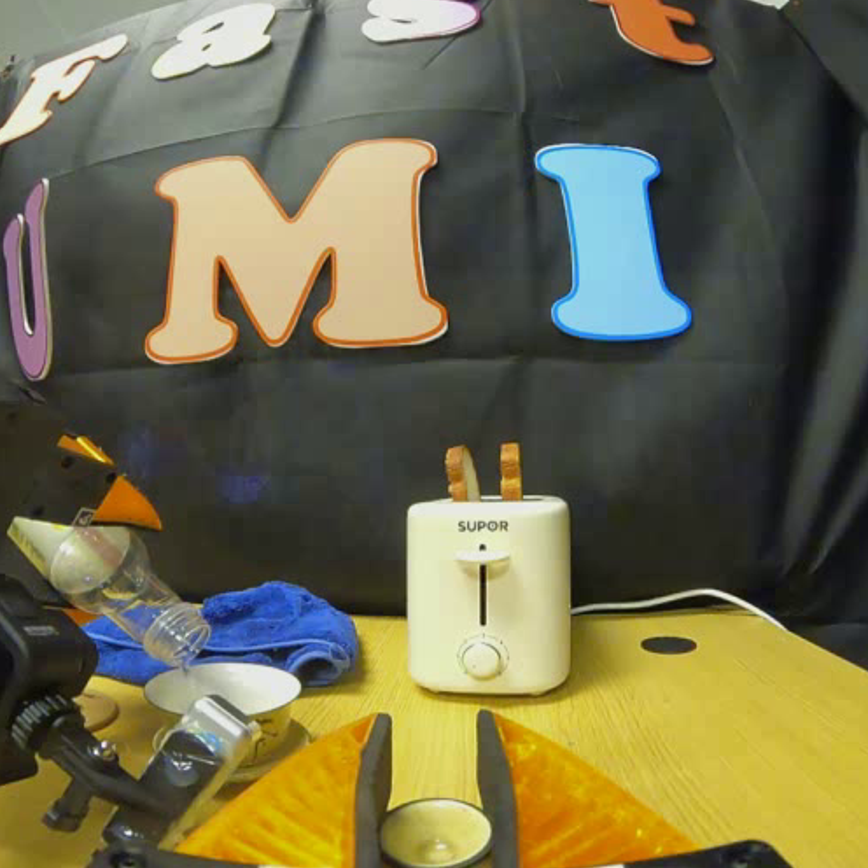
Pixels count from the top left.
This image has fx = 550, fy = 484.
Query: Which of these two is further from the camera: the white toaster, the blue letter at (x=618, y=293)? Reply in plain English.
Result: In this photo, of the white toaster and the blue letter at (x=618, y=293), the more distant one is the blue letter.
